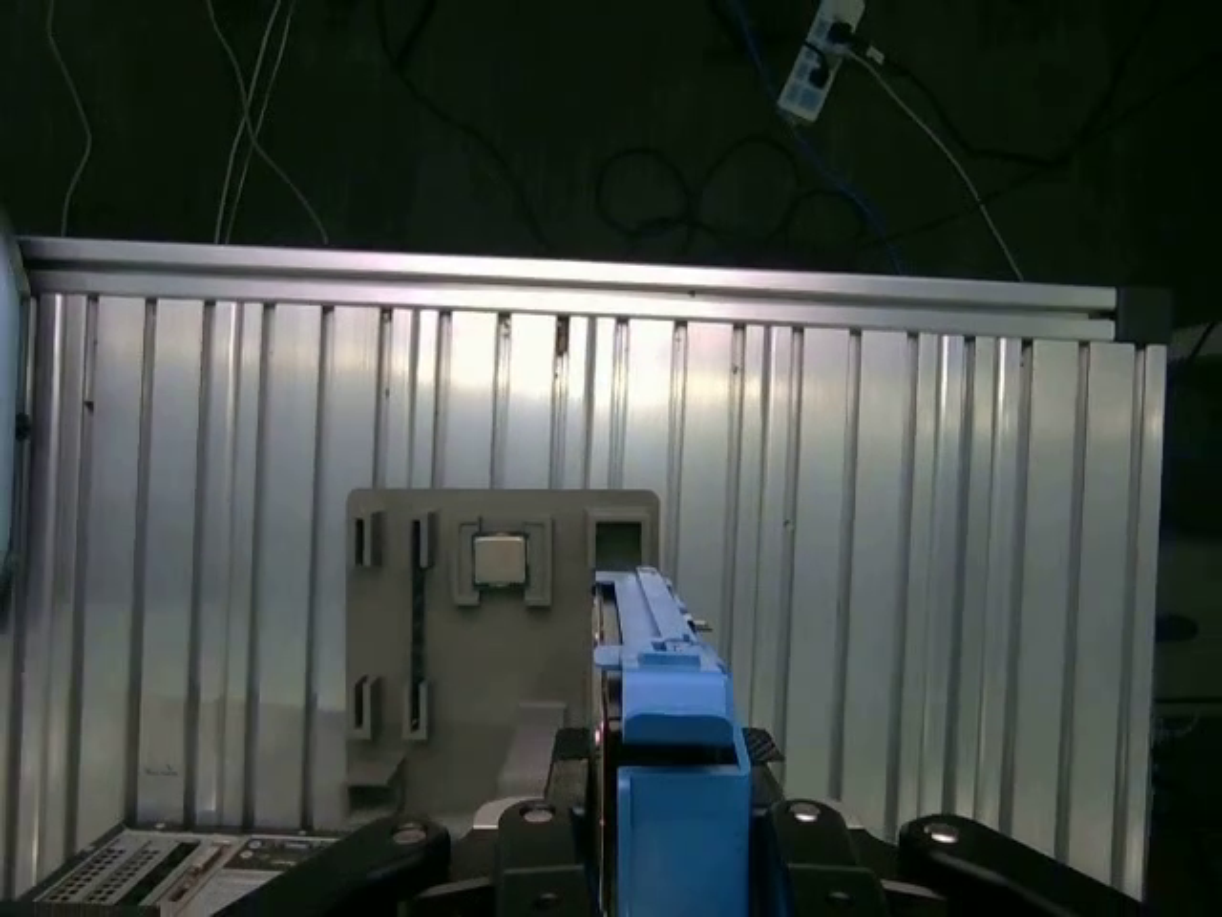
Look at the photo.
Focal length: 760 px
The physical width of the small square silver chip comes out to 0.033 metres.
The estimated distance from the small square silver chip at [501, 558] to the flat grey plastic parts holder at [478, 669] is 0.078 metres.
